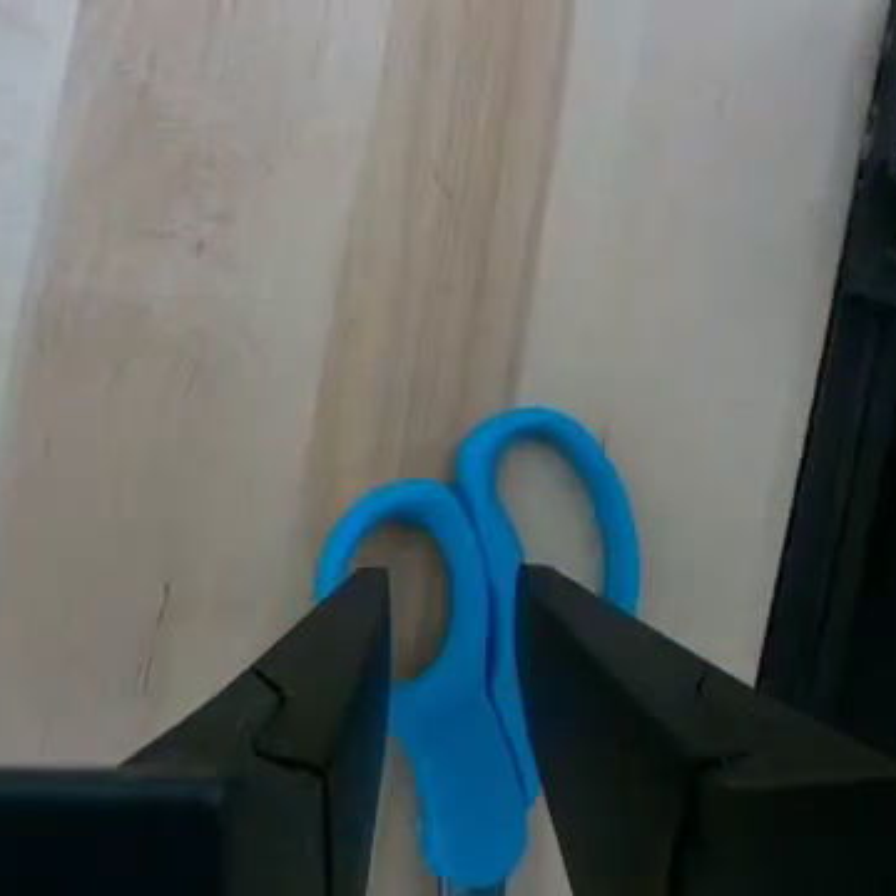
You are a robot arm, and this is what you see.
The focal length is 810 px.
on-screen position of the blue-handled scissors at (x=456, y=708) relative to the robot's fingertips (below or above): Below.
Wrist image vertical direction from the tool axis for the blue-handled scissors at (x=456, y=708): Down.
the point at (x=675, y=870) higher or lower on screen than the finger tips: Lower.
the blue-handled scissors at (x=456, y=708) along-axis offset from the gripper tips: 12mm.
